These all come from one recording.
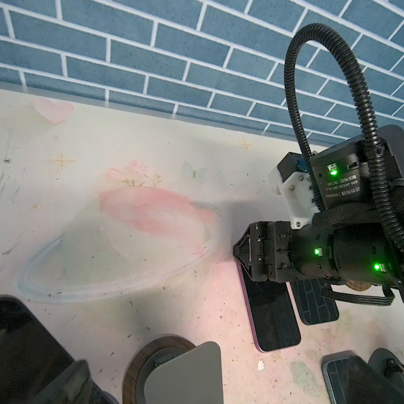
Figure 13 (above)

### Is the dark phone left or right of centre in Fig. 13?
right

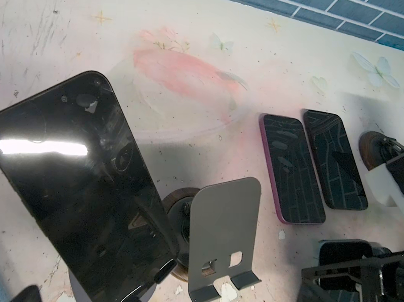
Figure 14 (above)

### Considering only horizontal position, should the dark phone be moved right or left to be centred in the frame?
right

